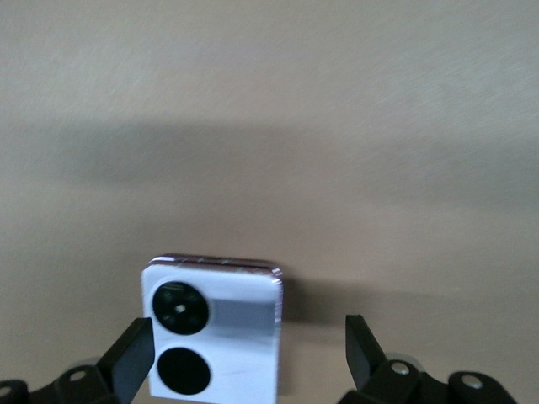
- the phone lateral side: left
